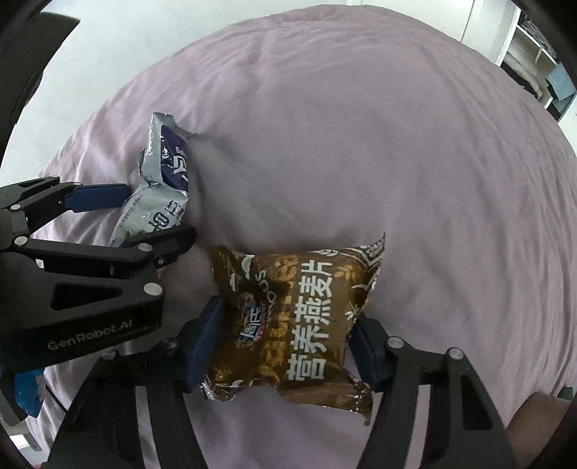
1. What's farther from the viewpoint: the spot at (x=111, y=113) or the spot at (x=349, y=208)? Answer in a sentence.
The spot at (x=111, y=113) is the more distant one.
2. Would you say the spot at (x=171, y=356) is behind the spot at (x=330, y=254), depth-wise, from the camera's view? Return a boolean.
False
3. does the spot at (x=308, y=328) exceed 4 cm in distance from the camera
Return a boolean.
True
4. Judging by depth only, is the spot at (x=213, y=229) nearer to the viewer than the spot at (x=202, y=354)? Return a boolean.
False
